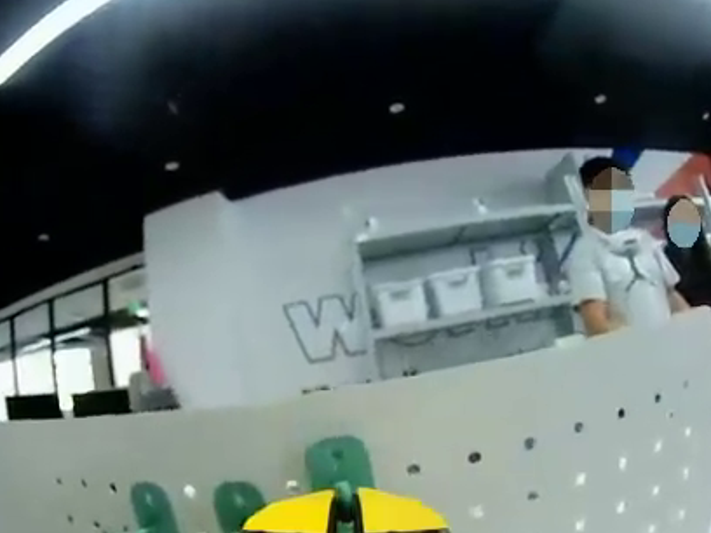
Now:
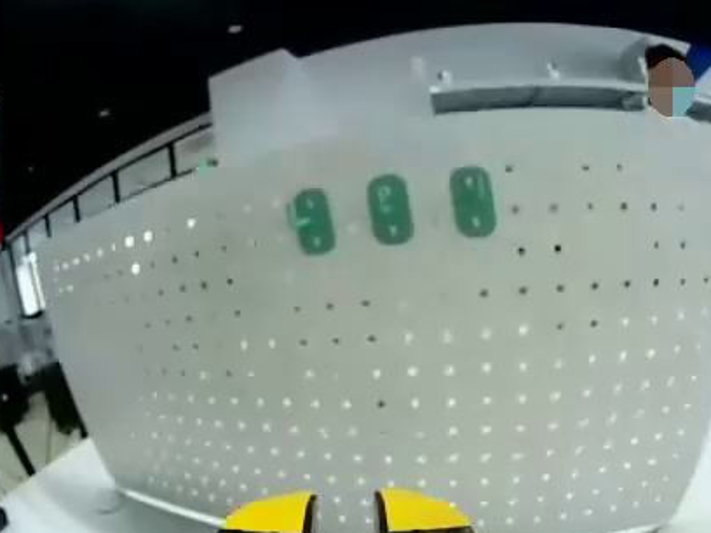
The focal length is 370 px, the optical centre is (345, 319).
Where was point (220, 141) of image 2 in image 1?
[152, 282]
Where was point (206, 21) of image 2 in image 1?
[146, 154]
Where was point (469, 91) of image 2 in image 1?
[395, 237]
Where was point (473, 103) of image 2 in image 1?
[399, 249]
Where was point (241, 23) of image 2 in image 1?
[179, 160]
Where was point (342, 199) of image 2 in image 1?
[185, 505]
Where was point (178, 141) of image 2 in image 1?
[112, 279]
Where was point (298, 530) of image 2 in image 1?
on the gripper
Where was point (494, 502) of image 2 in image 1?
out of view
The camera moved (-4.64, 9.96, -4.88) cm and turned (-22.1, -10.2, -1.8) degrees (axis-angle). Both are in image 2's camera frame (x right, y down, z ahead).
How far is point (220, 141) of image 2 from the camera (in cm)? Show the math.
Match in image 1: (152, 282)
Lens distortion: too large to triangulate
Estimated depth ≈ 265.8 cm
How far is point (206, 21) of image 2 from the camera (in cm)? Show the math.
Match in image 1: (146, 154)
Lens distortion: too large to triangulate
Estimated depth ≈ 178.9 cm
